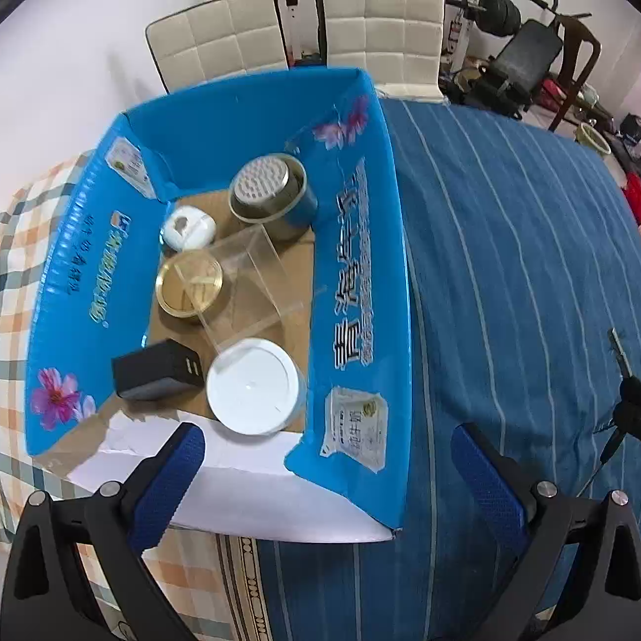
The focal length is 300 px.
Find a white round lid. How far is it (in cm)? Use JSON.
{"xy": [254, 390], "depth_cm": 19.7}
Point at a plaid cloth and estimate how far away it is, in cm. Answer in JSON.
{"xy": [207, 575], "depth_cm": 20.1}
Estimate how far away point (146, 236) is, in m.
0.252
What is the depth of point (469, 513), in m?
0.208
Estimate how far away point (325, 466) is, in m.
0.190
